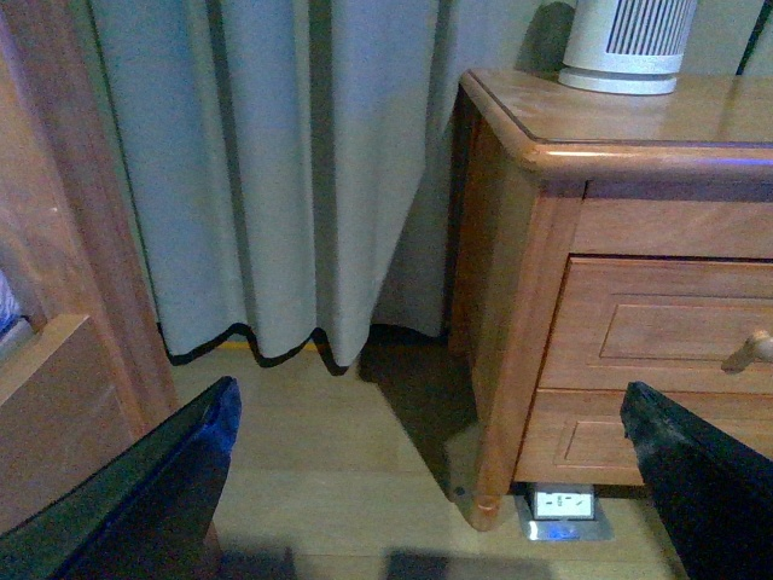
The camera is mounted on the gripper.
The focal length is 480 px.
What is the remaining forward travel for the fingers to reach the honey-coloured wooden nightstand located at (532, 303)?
11.0 in
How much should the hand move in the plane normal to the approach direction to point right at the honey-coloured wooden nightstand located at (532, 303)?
4.6 in right; 5.6 in down
